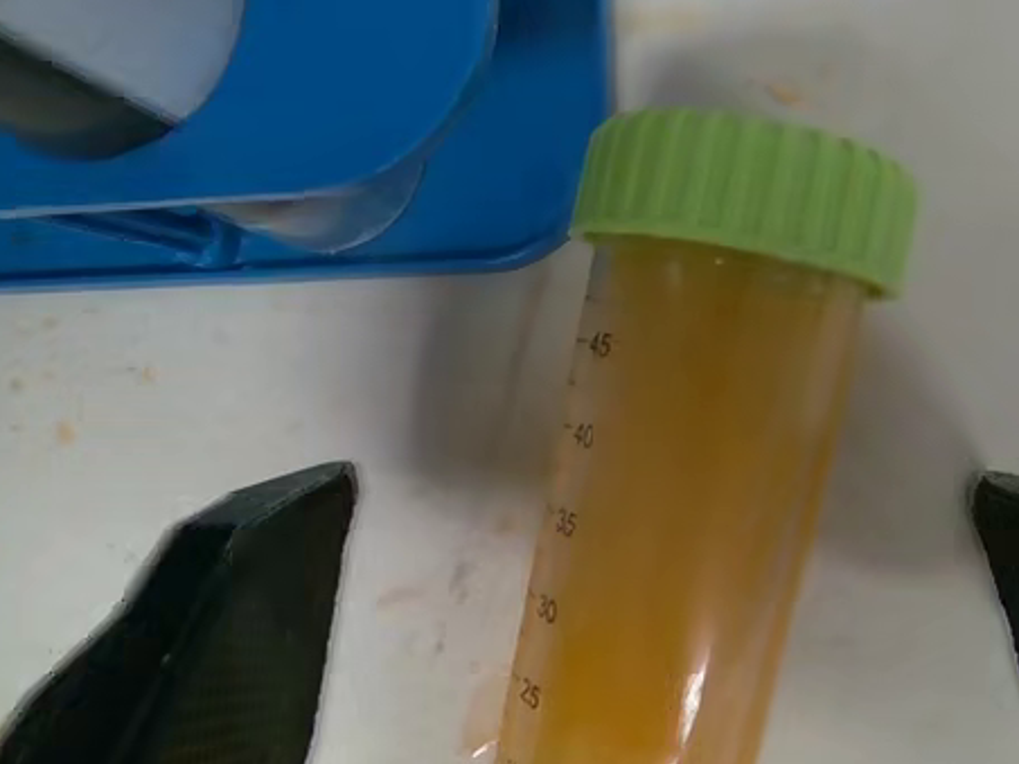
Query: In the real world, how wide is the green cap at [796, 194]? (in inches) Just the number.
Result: 0.5
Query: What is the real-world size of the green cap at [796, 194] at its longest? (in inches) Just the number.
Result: 1.3
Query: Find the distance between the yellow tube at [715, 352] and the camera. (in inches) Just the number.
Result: 3.3
